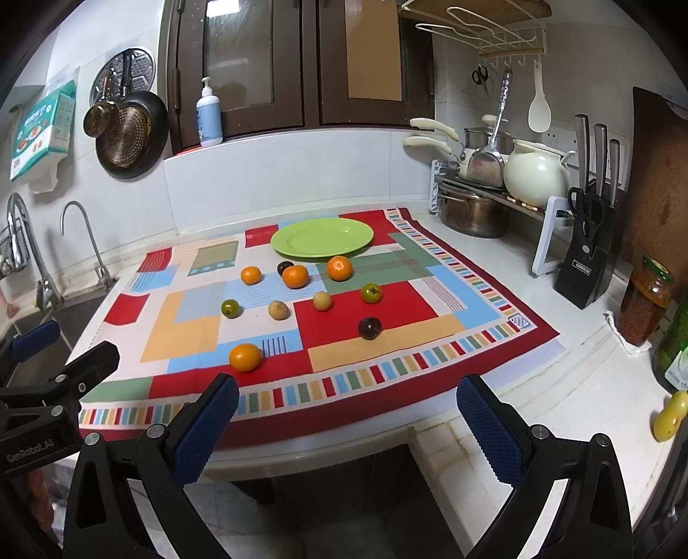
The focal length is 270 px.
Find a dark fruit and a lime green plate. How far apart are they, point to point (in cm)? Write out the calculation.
Dark fruit: at (369, 327), depth ~ 31.3 cm
Lime green plate: at (321, 237), depth ~ 58.7 cm
Difference across the image ~ 18.9 cm
Depth difference = 58.7 - 31.3 = 27.4 cm
Total distance = sqrt(difference across the image**2 + depth difference**2) = sqrt(18.9**2 + 27.4**2) = 33.3 cm
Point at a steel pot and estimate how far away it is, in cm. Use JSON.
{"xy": [471, 214], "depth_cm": 57.7}
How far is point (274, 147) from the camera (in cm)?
54.9
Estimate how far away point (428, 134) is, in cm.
62.7
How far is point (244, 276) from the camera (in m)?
0.424
